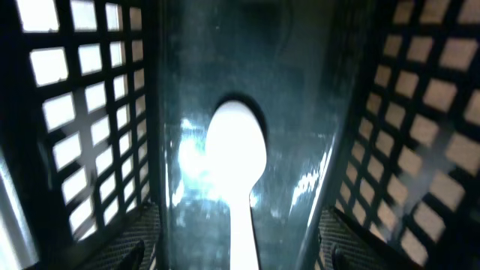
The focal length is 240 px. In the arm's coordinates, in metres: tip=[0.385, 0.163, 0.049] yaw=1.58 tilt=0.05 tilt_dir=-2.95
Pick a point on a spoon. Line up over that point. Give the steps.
Spoon: pixel (235, 150)
Where the gripper would land: (238, 169)
Offset right in the picture ~ -0.002 m
Offset up in the picture ~ 0.012 m
Picture right, in the arm's axes = (cos(yaw), sin(yaw)) = (cos(1.58), sin(1.58)) = (-0.009, 1.000)
Picture up, in the arm's axes = (-sin(yaw), cos(yaw)) = (-1.000, -0.009)
Move = offset right * picture right + offset up * picture up = -0.002 * (-0.009, 1.000) + 0.012 * (-1.000, -0.009) = (-0.012, -0.002) m
New position = tip + move = (0.385, 0.163) + (-0.012, -0.002) = (0.373, 0.161) m
Distance to move = sqrt((-0.012)**2 + (-0.002)**2) = 0.012 m
Already lined up (within 0.02 m)? 0.012 < 0.02, so yes
